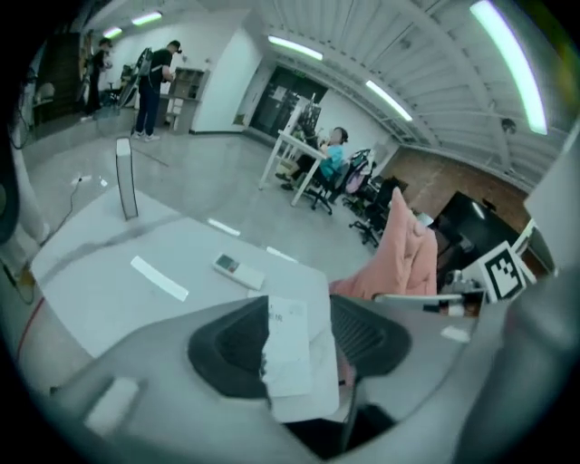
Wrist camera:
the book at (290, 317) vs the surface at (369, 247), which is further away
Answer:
The surface at (369, 247).
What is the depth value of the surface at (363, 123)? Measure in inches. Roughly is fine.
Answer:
133 inches.
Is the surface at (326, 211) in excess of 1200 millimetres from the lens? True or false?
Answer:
True.
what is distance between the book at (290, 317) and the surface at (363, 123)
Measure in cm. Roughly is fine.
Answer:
511 centimetres.
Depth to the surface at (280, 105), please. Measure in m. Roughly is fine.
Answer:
3.33 metres.
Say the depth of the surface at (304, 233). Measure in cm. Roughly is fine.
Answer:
158 centimetres.
